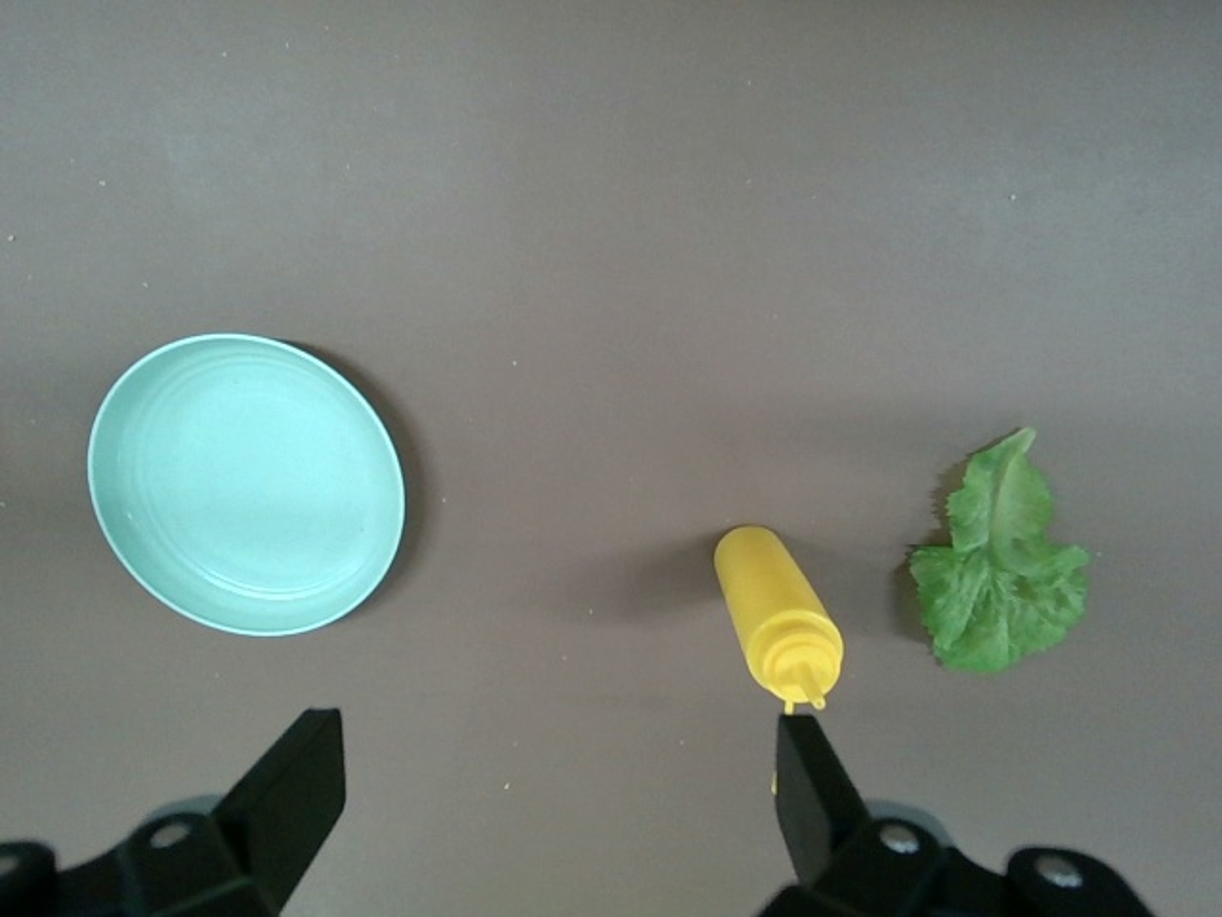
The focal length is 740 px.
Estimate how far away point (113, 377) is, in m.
0.468
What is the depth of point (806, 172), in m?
0.434
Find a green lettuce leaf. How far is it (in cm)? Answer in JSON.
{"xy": [1003, 593], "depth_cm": 49.1}
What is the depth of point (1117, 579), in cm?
50.0
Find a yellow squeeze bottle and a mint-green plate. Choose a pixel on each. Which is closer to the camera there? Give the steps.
Yellow squeeze bottle: at (791, 640), depth ≈ 35.1 cm
Mint-green plate: at (249, 478), depth ≈ 48.0 cm
Compare the depths: 35.1 < 48.0
Answer: yellow squeeze bottle
